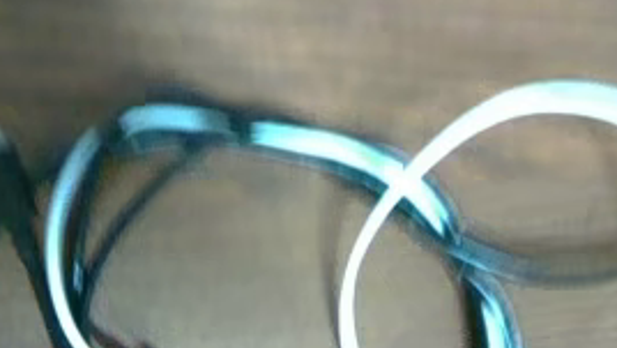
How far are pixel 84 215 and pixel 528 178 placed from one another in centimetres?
15.7

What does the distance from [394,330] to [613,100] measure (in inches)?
5.15

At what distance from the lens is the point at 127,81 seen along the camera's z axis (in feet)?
0.743

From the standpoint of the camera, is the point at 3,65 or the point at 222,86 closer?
the point at 3,65

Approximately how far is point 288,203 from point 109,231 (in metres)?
0.057

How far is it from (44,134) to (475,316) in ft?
0.493

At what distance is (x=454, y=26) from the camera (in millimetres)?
279

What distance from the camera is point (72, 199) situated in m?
0.209

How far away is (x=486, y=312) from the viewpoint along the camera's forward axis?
25.5cm

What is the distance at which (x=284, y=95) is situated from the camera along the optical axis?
246 millimetres

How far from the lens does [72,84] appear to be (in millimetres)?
220

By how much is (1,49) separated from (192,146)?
6.4 centimetres

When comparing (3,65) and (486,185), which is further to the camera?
(486,185)

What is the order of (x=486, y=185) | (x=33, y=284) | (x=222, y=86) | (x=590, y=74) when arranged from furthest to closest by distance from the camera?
(x=590, y=74), (x=486, y=185), (x=222, y=86), (x=33, y=284)

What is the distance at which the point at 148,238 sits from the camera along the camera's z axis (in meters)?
0.219

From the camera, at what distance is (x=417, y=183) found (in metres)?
0.257

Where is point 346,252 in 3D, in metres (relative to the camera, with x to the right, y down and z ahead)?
(0.011, 0.025, 0.243)

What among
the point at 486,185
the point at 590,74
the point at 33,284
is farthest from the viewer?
the point at 590,74

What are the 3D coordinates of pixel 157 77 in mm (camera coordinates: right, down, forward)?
(-48, -30, 231)

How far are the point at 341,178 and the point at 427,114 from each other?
0.042 metres

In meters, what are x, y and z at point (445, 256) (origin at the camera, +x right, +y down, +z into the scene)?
(0.044, 0.027, 0.256)

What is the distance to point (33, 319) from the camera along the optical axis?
0.662 ft

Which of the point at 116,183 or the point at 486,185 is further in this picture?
the point at 486,185
